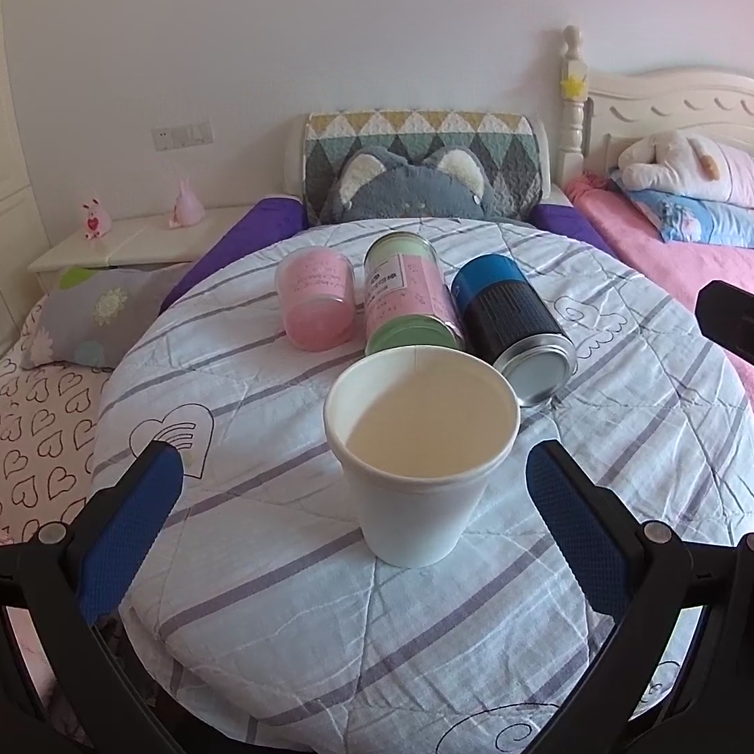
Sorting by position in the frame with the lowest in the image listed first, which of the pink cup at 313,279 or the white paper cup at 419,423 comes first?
the white paper cup
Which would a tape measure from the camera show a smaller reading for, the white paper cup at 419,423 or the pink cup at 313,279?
the white paper cup
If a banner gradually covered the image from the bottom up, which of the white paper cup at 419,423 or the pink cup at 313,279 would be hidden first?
the white paper cup
